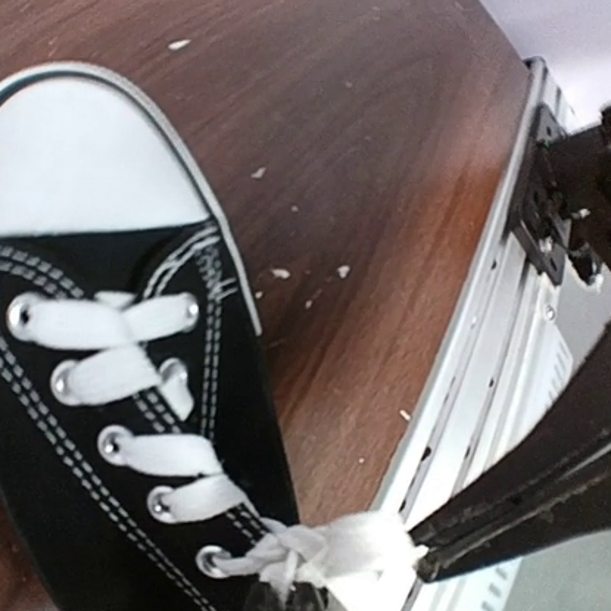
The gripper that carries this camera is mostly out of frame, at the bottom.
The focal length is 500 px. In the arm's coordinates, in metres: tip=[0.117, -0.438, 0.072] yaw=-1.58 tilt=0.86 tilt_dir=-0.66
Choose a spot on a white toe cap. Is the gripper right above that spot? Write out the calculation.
White toe cap: pixel (59, 162)
Spot straight below the gripper: (236, 585)
Gap right in the image ≈ -0.050 m
Gap up in the image ≈ 0.096 m
Image right, in the arm's axes = (cos(yaw), sin(yaw)) = (cos(-1.58), sin(-1.58)) = (-0.009, -1.000)
Image up, in the arm's axes = (-sin(yaw), cos(yaw)) = (1.000, -0.009)
Move = gap right · image right + gap up · image up = -0.050 · (-0.009, -1.000) + 0.096 · (1.000, -0.009) = (0.096, 0.049) m
Goal = tip + move = (0.117, -0.438) + (0.096, 0.049) = (0.213, -0.389) m
Length of the move = √(0.096² + 0.049²) = 0.108 m
Lined up (within 0.02 m)? 0.108 ≥ 0.02, so no
